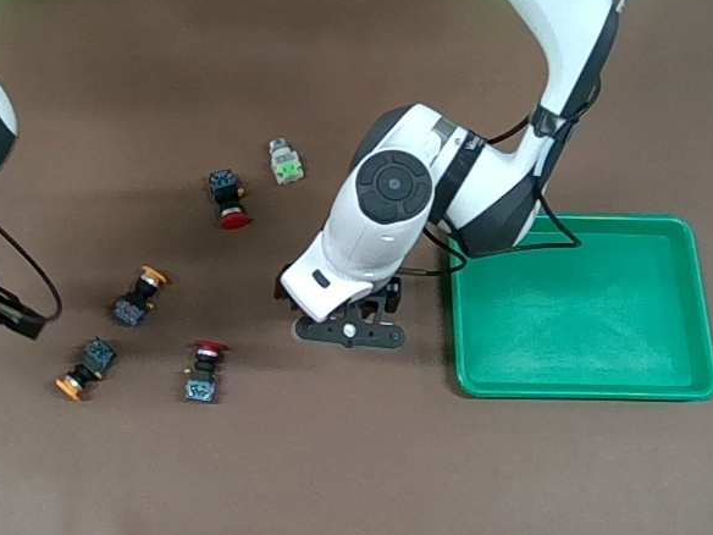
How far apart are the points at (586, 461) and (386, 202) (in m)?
0.54
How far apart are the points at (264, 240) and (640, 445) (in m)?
0.56
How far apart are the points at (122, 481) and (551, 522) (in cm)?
53.7
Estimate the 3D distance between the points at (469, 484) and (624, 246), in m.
0.40
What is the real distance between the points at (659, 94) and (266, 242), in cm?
63.4
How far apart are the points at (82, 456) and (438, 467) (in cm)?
45.7
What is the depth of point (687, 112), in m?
1.18
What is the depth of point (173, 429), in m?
1.04
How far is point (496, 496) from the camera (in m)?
1.00
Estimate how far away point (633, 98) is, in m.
1.19
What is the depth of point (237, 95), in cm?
121.0
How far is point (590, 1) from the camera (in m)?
0.68
